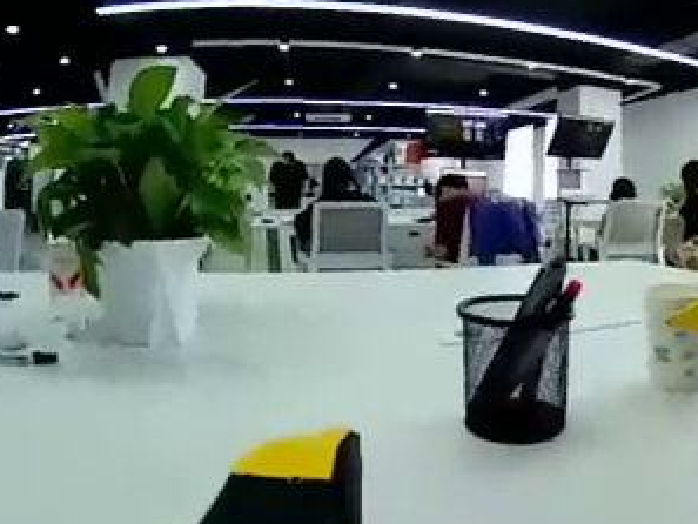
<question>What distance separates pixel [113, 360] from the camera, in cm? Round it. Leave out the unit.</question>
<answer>52</answer>
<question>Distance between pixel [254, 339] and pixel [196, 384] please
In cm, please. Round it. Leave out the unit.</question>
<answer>17</answer>
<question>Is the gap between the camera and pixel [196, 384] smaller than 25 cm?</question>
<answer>No</answer>
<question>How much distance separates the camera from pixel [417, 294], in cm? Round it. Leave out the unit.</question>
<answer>94</answer>
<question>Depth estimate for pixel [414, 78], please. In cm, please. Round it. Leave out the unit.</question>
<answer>538</answer>
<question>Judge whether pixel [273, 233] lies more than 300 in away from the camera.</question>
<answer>No</answer>
